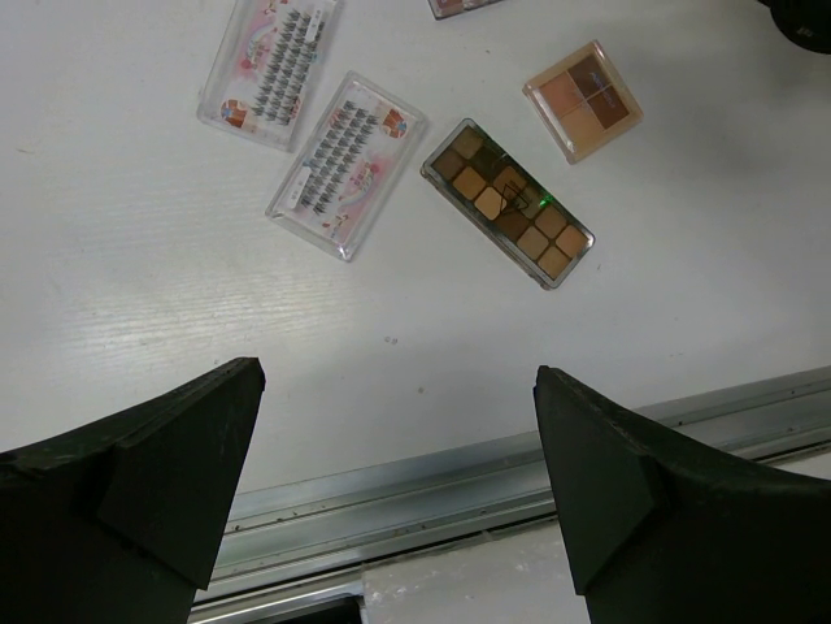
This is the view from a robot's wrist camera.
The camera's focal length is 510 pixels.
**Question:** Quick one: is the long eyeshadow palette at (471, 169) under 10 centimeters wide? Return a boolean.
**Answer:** True

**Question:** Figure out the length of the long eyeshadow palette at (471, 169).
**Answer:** 13.0 centimeters.

